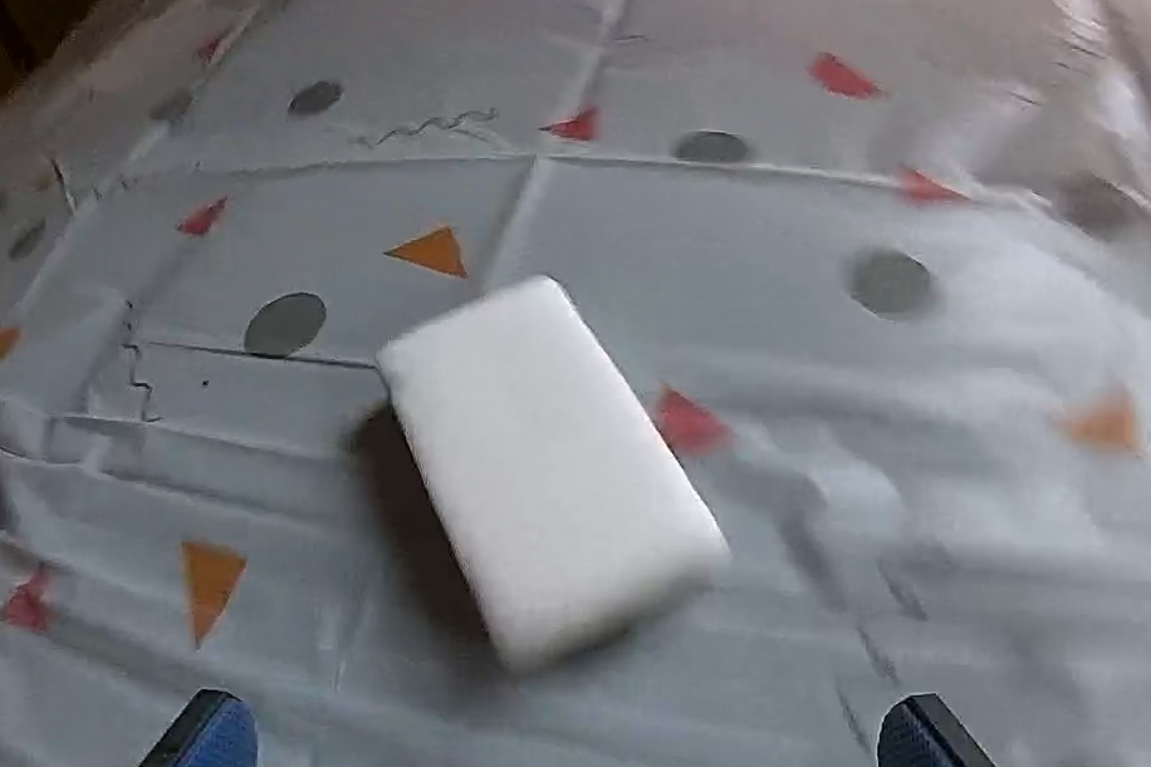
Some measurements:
| the sponge_width | 57 mm |
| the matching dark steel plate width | Not in this picture |
